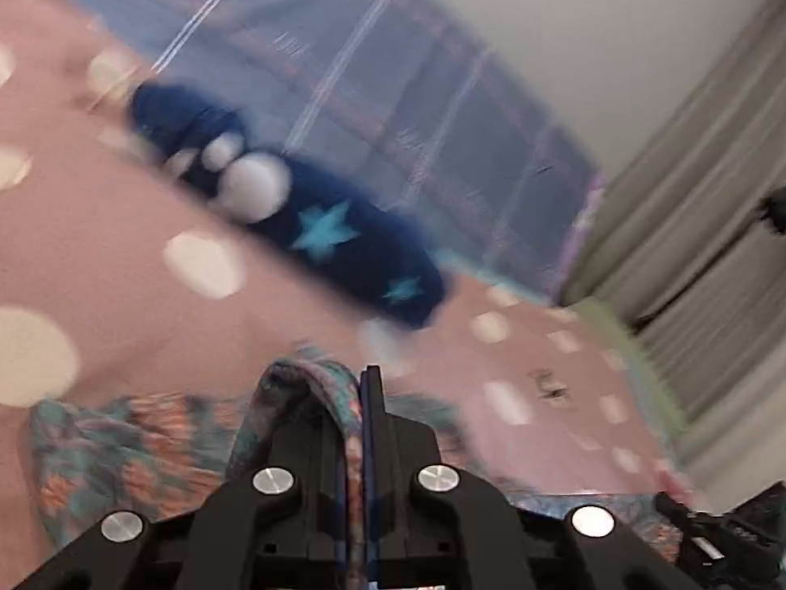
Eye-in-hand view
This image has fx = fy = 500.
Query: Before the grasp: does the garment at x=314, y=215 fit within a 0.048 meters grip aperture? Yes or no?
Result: no
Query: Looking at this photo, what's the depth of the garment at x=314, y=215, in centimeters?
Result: 45.7 centimeters
